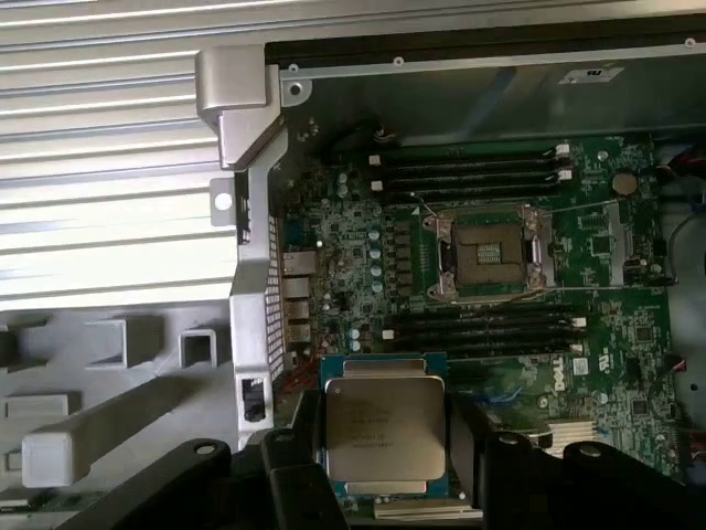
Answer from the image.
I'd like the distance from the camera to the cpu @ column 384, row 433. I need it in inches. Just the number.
5.4
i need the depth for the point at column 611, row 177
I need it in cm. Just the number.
35.7
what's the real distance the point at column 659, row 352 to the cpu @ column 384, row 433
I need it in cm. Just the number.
32.3
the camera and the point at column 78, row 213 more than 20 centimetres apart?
yes
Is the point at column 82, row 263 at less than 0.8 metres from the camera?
yes
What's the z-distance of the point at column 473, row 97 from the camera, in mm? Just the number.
262
